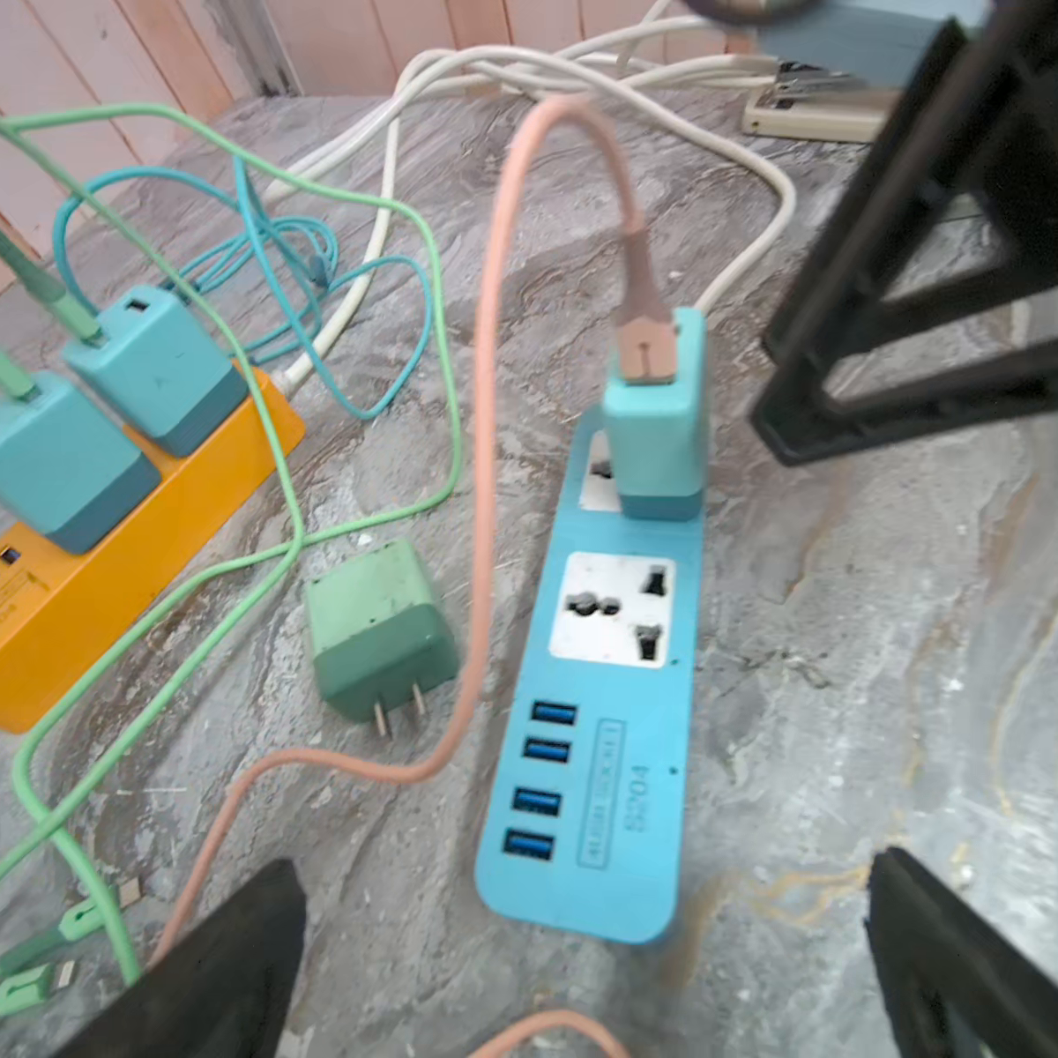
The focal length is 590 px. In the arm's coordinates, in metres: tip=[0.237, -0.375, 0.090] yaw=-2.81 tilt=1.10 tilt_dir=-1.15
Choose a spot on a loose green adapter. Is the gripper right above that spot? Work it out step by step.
Loose green adapter: at (378, 630)
Where the gripper would land: (622, 909)
Gap right in the picture ≈ -0.074 m
Gap up in the picture ≈ 0.072 m
Picture right, in the arm's axes = (cos(yaw), sin(yaw)) = (cos(-2.81), sin(-2.81)) = (-0.946, -0.326)
Picture up, in the arm's axes = (-sin(yaw), cos(yaw)) = (0.326, -0.946)
Move = gap right * picture right + gap up * picture up = -0.074 * (-0.946, -0.326) + 0.072 * (0.326, -0.946) = (0.093, -0.044) m
New position = tip + move = (0.237, -0.375) + (0.093, -0.044) = (0.330, -0.419) m
Distance to move = sqrt(0.093^2 + (-0.044)^2) = 0.103 m
Lined up (within 0.02 m)? 0.103 >= 0.02, so no
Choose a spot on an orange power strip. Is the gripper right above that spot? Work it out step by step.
Orange power strip: at (57, 614)
Where the gripper would land: (622, 909)
Gap right in the picture ≈ -0.194 m
Gap up in the picture ≈ 0.087 m
Picture right, in the arm's axes = (cos(yaw), sin(yaw)) = (cos(-2.81), sin(-2.81)) = (-0.946, -0.326)
Picture up, in the arm's axes = (-sin(yaw), cos(yaw)) = (0.326, -0.946)
Move = gap right * picture right + gap up * picture up = -0.194 * (-0.946, -0.326) + 0.087 * (0.326, -0.946) = (0.212, -0.019) m
New position = tip + move = (0.237, -0.375) + (0.212, -0.019) = (0.449, -0.394) m
Distance to move = sqrt(0.212^2 + (-0.019)^2) = 0.213 m
Lined up (within 0.02 m)? 0.213 >= 0.02, so no
